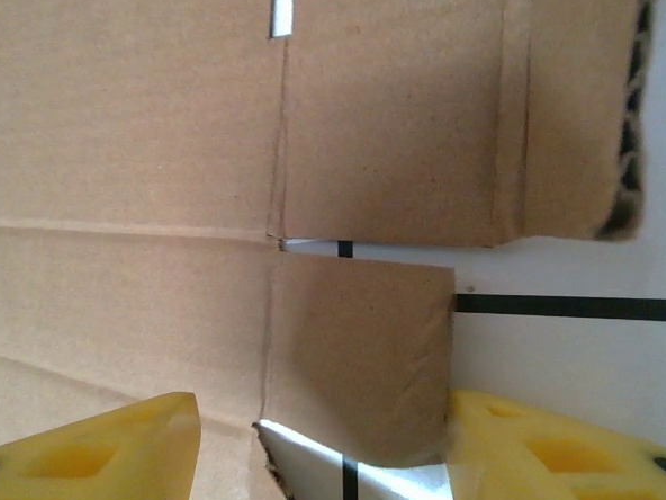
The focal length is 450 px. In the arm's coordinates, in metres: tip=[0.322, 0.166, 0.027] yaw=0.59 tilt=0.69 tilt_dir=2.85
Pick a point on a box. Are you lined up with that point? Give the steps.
Box: at (144, 143)
Spot straight below the gripper: (345, 398)
Error right in the picture ≈ -0.064 m
Error up in the picture ≈ 0.071 m
Picture right, in the arm's axes = (cos(yaw), sin(yaw)) = (cos(0.59), sin(0.59)) = (0.831, 0.556)
Picture up, in the arm's axes = (-sin(yaw), cos(yaw)) = (-0.556, 0.831)
Move = error right × picture right + error up × picture up = -0.064 × (0.831, 0.556) + 0.071 × (-0.556, 0.831) = (-0.093, 0.023) m
Target = tip + move = (0.322, 0.166) + (-0.093, 0.023) = (0.229, 0.189) m
Distance to move = √((-0.093)² + 0.023²) = 0.096 m
Lined up (within 0.02 m)? 0.096 ≥ 0.02, so no
